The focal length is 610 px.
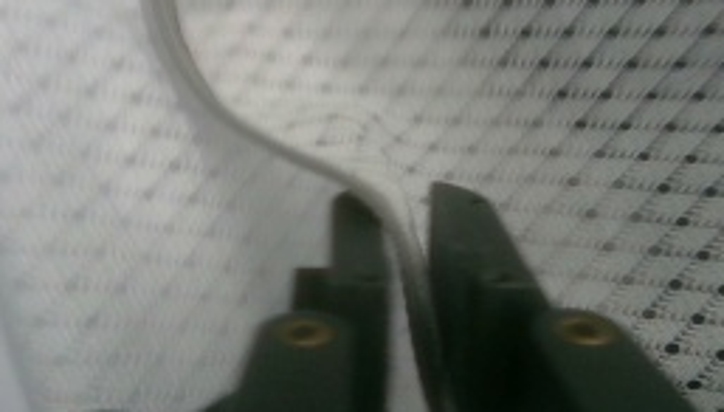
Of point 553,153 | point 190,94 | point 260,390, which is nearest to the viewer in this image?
point 260,390

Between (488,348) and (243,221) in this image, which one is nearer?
(488,348)

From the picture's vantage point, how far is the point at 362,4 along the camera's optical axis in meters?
0.151

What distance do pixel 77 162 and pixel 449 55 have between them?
0.092m

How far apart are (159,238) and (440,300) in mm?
53

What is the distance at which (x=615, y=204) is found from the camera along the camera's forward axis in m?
0.149

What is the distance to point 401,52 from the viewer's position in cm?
15.2

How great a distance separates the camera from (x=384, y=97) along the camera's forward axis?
0.483 feet

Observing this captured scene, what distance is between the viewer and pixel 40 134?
103mm

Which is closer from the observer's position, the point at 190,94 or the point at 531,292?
the point at 531,292

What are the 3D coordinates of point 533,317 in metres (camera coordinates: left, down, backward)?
(-0.020, 0.013, -0.074)

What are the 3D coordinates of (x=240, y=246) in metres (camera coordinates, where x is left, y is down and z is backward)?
(0.023, 0.008, -0.114)

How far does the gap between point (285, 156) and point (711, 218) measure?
0.101m

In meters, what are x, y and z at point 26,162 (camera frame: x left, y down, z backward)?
(0.056, -0.007, -0.101)

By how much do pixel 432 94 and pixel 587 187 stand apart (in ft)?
0.145

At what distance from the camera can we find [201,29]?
13.2 centimetres

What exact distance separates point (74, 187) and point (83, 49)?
2.8cm

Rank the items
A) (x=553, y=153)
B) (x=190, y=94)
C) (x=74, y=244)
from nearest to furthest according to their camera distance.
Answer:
(x=74, y=244), (x=190, y=94), (x=553, y=153)

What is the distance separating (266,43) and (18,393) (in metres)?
0.087

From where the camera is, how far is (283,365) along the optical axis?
0.065 m

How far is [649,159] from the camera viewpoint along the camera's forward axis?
0.149 metres

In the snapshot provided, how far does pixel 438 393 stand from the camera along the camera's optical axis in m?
0.085

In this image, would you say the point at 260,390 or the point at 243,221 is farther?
the point at 243,221
